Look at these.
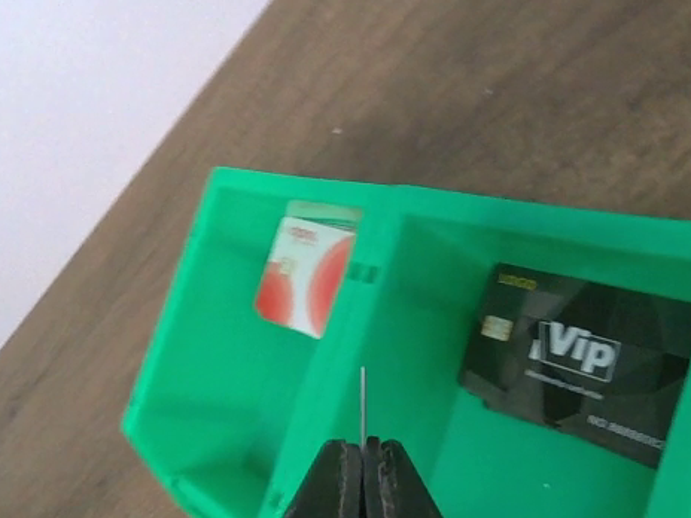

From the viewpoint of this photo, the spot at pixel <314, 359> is 21.6 centimeters away.
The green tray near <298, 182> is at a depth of 26.2 centimeters.
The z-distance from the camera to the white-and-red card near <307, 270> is 29.8 centimeters.
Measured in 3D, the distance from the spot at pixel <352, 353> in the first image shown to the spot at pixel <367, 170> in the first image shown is 16.0 centimeters.
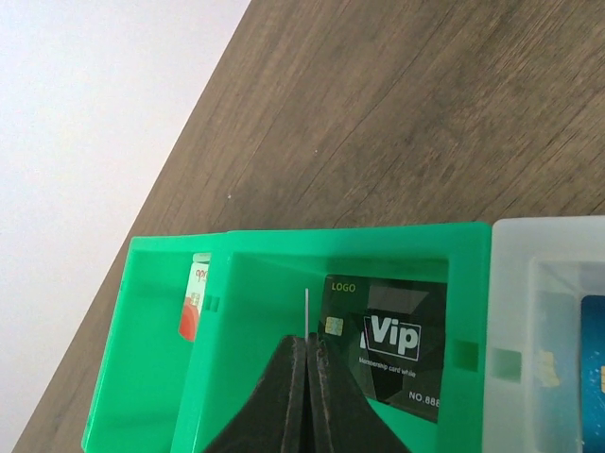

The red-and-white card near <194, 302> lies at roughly 26.7 centimeters from the camera.
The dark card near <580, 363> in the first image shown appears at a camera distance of 21.1 centimeters.
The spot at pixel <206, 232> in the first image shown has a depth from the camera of 29.4 centimeters.
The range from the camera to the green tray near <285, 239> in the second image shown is 15.2 centimeters.
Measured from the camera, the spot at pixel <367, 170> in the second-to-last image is 34.1 centimeters away.
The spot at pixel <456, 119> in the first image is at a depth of 30.9 centimeters.
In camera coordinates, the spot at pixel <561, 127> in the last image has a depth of 16.1 centimeters.
